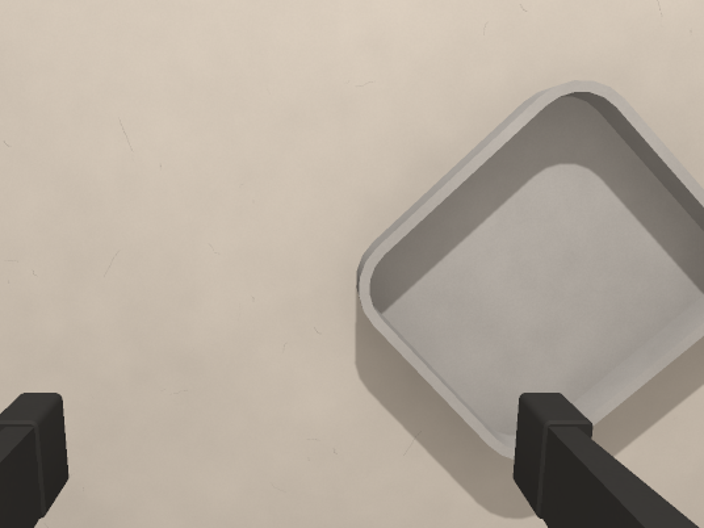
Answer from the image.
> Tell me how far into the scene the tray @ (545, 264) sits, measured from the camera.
297 mm
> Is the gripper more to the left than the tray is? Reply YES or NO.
YES
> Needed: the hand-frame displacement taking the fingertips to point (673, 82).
right: 158 mm, then up: 80 mm, then forward: 169 mm
